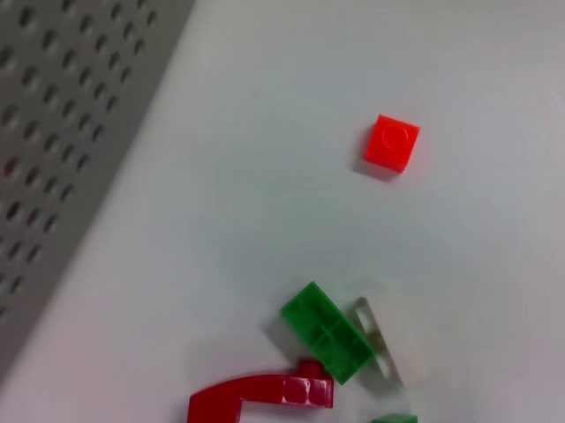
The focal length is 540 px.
The width of the green block at 327,333 is 1.7 cm.
The width of the small red block at 392,141 is 1.6 cm.
Physically, the green block at 327,333 is about 3.2 cm in length.
The estimated depth of the white block at 397,339 from the camera is 17.7 cm.
